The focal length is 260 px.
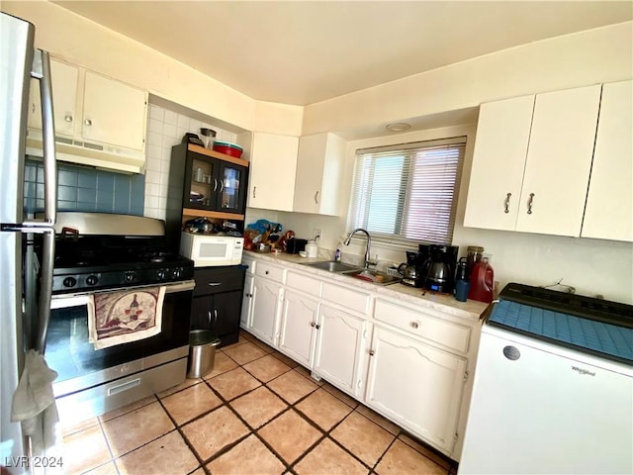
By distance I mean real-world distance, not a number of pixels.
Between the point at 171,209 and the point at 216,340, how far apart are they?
1.18 m

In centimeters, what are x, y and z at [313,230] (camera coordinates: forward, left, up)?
(288, 4, 8)

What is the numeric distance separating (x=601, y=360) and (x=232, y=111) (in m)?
2.88

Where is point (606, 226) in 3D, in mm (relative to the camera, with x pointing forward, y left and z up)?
(1259, -1391, 54)

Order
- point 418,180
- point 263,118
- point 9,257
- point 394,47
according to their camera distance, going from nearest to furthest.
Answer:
point 9,257 → point 394,47 → point 418,180 → point 263,118

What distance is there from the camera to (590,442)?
972mm

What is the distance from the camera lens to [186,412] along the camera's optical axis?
5.31 ft

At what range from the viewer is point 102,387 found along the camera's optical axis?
1.47 m

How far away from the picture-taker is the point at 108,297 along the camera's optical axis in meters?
1.44

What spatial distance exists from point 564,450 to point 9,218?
79.6 inches

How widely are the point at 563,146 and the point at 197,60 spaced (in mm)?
2470

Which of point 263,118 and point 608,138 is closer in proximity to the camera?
point 608,138

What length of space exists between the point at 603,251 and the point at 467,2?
1497mm

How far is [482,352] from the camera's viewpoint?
1.18 metres

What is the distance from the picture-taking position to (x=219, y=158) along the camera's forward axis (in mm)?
2373

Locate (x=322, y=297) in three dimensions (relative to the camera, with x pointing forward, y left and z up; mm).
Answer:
(2002, -49, -456)

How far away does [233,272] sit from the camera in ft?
7.68

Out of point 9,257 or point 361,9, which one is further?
point 361,9

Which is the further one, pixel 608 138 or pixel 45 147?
pixel 608 138

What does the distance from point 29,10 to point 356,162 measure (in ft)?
7.85

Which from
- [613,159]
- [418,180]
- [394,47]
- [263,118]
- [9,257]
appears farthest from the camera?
[263,118]

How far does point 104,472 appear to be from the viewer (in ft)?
3.97

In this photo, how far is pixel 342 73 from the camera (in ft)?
6.53
